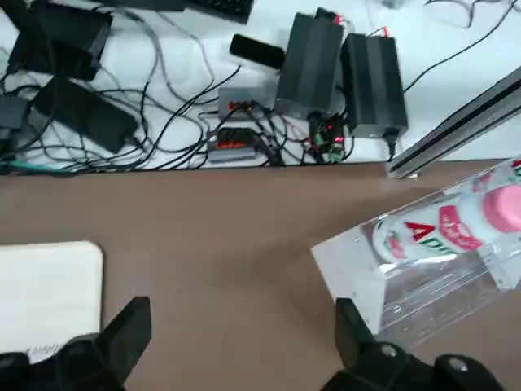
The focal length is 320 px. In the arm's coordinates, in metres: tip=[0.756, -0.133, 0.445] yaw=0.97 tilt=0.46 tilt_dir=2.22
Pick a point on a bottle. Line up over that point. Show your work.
Bottle: at (461, 221)
Going straight down, the gripper lands at: (224, 302)
Offset right in the picture ≈ 0.213 m
Offset up in the picture ≈ 0.071 m
Picture right, in the arm's axes = (cos(yaw), sin(yaw)) = (cos(0.97), sin(0.97)) = (0.565, 0.825)
Picture up, in the arm's axes = (-sin(yaw), cos(yaw)) = (-0.825, 0.565)
Move = offset right * picture right + offset up * picture up = 0.213 * (0.565, 0.825) + 0.071 * (-0.825, 0.565) = (0.062, 0.216) m
Target = tip + move = (0.756, -0.133) + (0.062, 0.216) = (0.818, 0.083) m
Length of the move = sqrt(0.062^2 + 0.216^2) = 0.225 m
Lined up already (within 0.02 m)? 0.225 >= 0.02, so no
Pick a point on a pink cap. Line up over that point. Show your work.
Pink cap: at (501, 203)
Going straight down, the gripper lands at: (224, 302)
Offset right in the picture ≈ 0.217 m
Offset up in the picture ≈ 0.077 m
Picture right, in the arm's axes = (cos(yaw), sin(yaw)) = (cos(0.97), sin(0.97)) = (0.565, 0.825)
Picture up, in the arm's axes = (-sin(yaw), cos(yaw)) = (-0.825, 0.565)
Move = offset right * picture right + offset up * picture up = 0.217 * (0.565, 0.825) + 0.077 * (-0.825, 0.565) = (0.059, 0.223) m
Target = tip + move = (0.756, -0.133) + (0.059, 0.223) = (0.815, 0.090) m
Length of the move = sqrt(0.059^2 + 0.223^2) = 0.231 m
Lined up already (within 0.02 m)? 0.231 >= 0.02, so no
